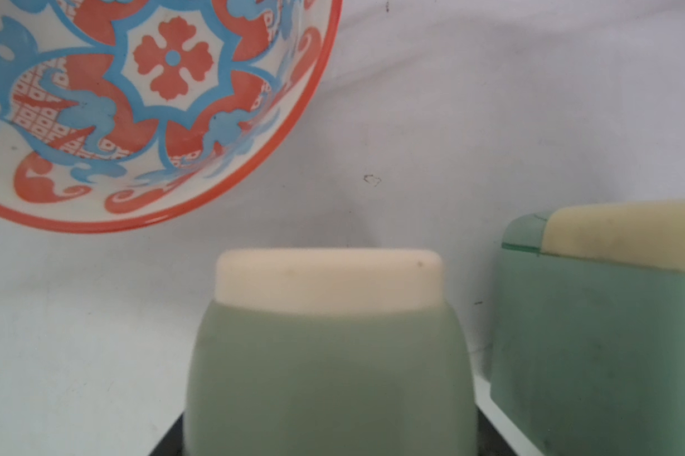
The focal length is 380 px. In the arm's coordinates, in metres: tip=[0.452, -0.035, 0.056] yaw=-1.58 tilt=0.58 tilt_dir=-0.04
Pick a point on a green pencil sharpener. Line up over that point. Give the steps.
Green pencil sharpener: pixel (662, 358)
Spot straight below the gripper: (313, 356)
Gap right in the picture: about 0.064 m
Gap up in the picture: about 0.020 m
Picture right, in the arm's axes = (cos(yaw), sin(yaw)) = (cos(-1.58), sin(-1.58)) = (-0.009, -1.000)
Picture up, in the arm's axes = (-sin(yaw), cos(yaw)) = (1.000, -0.009)
Move = gap right * picture right + gap up * picture up = 0.064 * (-0.009, -1.000) + 0.020 * (1.000, -0.009) = (0.019, -0.064) m
New position = tip + move = (0.452, -0.035) + (0.019, -0.064) = (0.471, -0.099) m
Length of the move = sqrt(0.019^2 + (-0.064)^2) = 0.067 m
Lined up already (within 0.02 m)? 0.067 >= 0.02, so no
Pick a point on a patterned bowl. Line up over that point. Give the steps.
Patterned bowl: pixel (98, 10)
Spot straight below the gripper: (313, 356)
Gap right in the picture: about -0.075 m
Gap up in the picture: about 0.114 m
Picture right, in the arm's axes = (cos(yaw), sin(yaw)) = (cos(-1.58), sin(-1.58)) = (-0.009, -1.000)
Picture up, in the arm's axes = (-sin(yaw), cos(yaw)) = (1.000, -0.009)
Move = gap right * picture right + gap up * picture up = -0.075 * (-0.009, -1.000) + 0.114 * (1.000, -0.009) = (0.115, 0.074) m
New position = tip + move = (0.452, -0.035) + (0.115, 0.074) = (0.567, 0.039) m
Length of the move = sqrt(0.115^2 + 0.074^2) = 0.137 m
Lined up already (within 0.02 m)? 0.137 >= 0.02, so no
